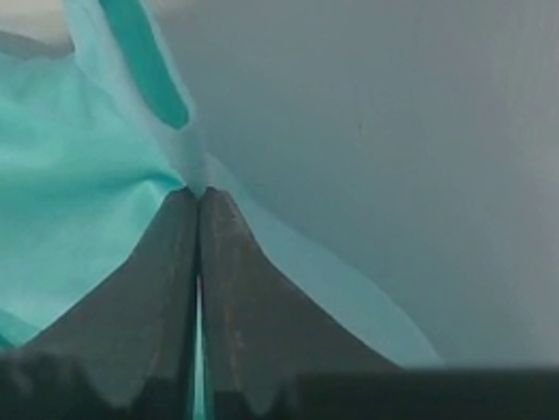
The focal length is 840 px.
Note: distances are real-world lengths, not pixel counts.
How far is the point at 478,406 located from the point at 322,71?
0.967 ft

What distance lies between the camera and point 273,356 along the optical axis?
80 millimetres

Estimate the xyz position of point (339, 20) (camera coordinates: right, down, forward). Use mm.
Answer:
(23, -72, 314)

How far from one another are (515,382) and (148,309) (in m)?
0.062

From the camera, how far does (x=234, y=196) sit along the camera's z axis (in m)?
0.345

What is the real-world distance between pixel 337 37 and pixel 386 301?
4.08 inches

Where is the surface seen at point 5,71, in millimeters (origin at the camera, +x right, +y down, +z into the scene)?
(-126, -63, 370)

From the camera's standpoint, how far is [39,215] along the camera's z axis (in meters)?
0.378

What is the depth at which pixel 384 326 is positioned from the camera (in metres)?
0.326

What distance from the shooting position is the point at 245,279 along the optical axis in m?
0.103

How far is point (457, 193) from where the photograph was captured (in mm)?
315

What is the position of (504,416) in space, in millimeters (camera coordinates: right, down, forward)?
(9, 8, 34)

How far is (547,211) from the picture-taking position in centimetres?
30.4

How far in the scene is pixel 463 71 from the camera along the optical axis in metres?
0.301

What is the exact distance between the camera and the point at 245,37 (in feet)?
1.085
